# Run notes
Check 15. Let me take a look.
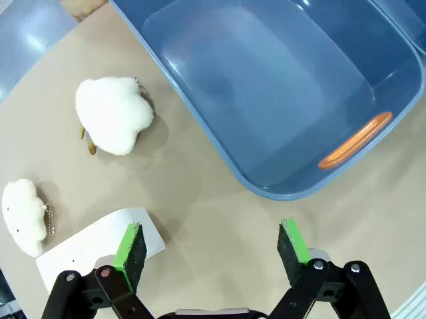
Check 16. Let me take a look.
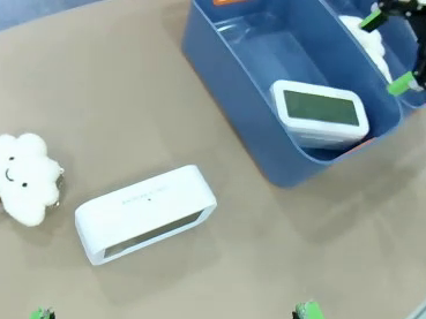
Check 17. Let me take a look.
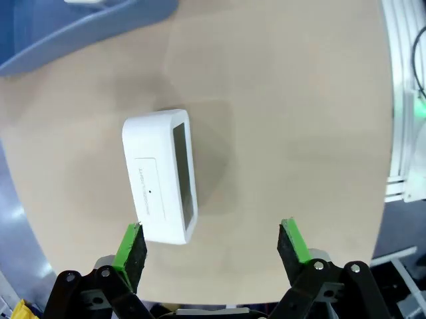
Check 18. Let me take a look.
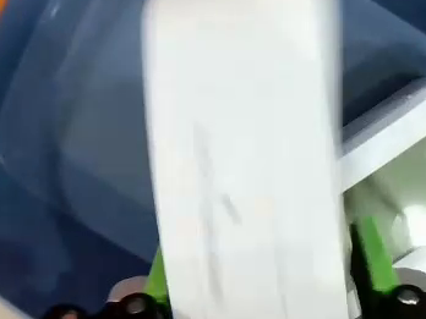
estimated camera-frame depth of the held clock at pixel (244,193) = 10.4 centimeters
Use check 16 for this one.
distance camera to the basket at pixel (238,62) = 46.3 centimeters
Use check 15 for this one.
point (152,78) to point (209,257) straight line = 21.1 centimeters
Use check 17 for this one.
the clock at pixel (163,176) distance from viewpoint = 21.1 centimeters
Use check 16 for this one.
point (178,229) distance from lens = 44.8 centimeters
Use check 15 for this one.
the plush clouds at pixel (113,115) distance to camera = 22.4 centimeters
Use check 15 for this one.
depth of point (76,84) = 27.9 centimeters
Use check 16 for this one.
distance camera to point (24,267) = 38.9 centimeters
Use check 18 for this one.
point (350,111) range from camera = 21.7 centimeters
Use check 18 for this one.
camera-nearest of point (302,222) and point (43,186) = point (302,222)
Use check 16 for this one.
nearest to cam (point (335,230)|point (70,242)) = point (70,242)
